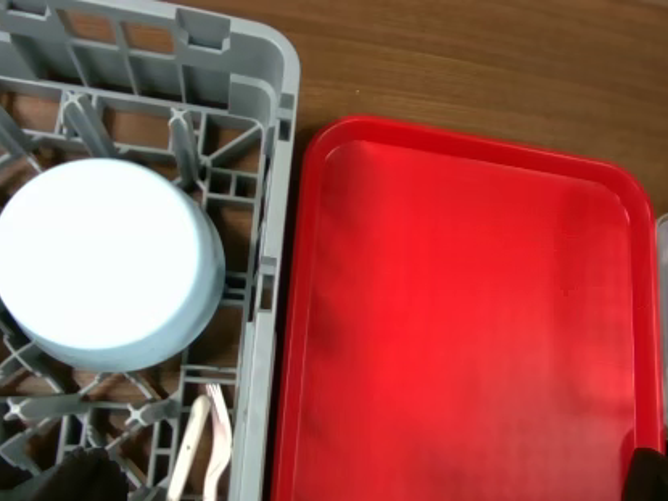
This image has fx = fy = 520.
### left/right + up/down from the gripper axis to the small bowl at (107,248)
left 13.1 centimeters / down 2.1 centimeters

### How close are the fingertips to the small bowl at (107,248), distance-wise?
roughly 21.3 centimeters

